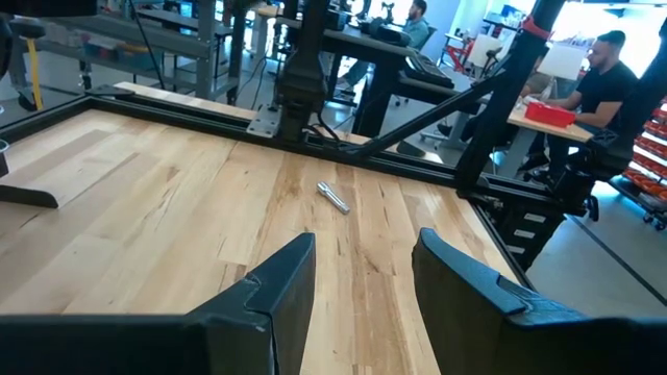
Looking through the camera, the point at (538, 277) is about 194.1 cm away.
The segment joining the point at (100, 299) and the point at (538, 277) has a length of 218.5 cm.
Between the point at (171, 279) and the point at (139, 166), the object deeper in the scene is the point at (139, 166).
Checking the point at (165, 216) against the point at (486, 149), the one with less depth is the point at (165, 216).
